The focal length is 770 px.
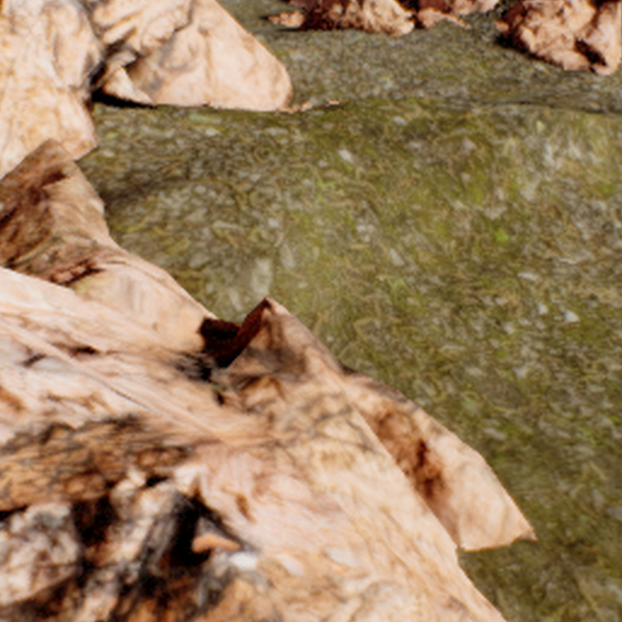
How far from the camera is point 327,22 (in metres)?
77.9

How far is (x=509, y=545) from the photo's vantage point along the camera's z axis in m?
22.6

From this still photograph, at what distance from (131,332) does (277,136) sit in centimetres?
1955

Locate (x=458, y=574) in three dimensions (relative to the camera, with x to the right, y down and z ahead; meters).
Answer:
(3.97, 6.95, 20.32)

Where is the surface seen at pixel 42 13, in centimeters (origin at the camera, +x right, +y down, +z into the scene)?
(-1198, -1350, 3578)

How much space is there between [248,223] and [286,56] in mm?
40985

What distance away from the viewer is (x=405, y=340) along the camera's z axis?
1287 inches

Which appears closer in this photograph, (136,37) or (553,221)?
(136,37)

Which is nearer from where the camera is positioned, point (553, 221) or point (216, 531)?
point (216, 531)

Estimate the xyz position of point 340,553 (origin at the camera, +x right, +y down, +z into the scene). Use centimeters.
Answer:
(53, 398, 1285)

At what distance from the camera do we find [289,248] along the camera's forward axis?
1316 inches

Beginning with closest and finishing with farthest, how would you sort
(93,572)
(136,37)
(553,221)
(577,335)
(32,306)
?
(93,572) < (32,306) < (577,335) < (136,37) < (553,221)

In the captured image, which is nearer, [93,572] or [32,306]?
[93,572]

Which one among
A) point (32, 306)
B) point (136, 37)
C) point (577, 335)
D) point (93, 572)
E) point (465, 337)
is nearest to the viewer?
point (93, 572)

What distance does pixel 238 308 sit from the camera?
29.8 metres

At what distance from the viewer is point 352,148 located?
42649 millimetres

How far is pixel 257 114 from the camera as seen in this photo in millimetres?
44858

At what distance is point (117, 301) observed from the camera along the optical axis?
25.8m

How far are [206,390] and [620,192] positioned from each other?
1527 inches

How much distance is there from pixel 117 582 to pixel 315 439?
31.9ft

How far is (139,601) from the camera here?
11.4m

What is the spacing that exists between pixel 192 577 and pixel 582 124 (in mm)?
51709

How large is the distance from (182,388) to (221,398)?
1094 mm
